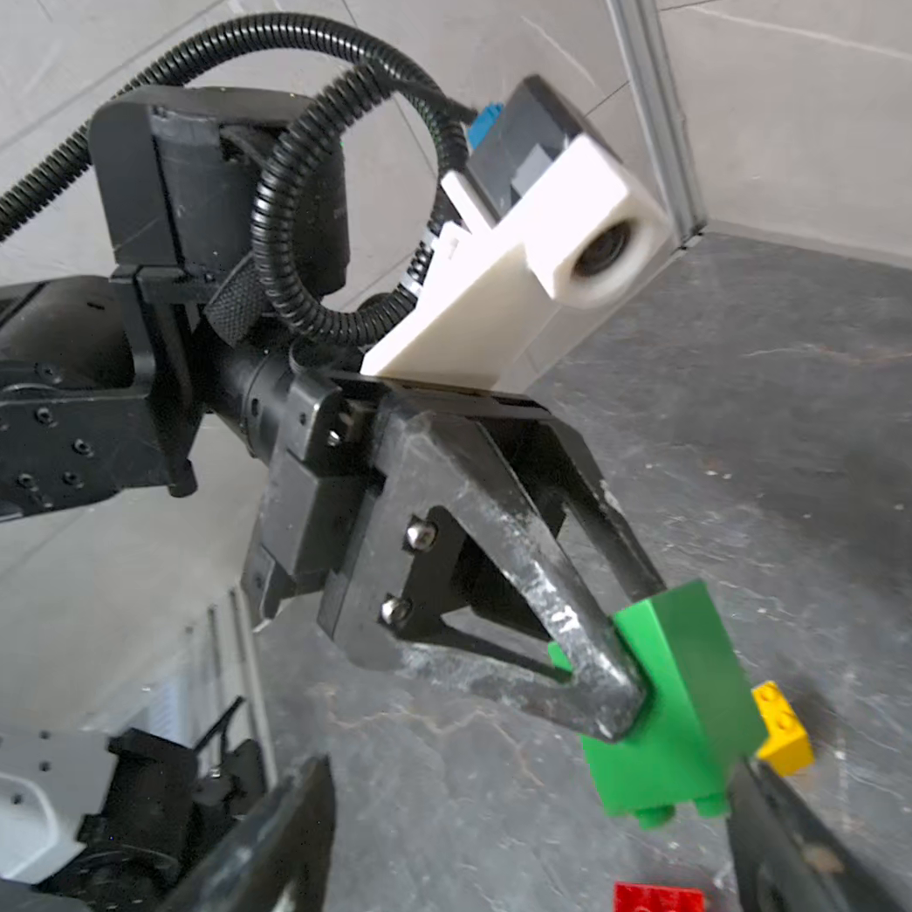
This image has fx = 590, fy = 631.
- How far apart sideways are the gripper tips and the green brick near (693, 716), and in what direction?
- Close to 3.2 centimetres right.
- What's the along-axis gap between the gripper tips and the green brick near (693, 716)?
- The green brick near (693, 716) is 2.6 centimetres ahead.
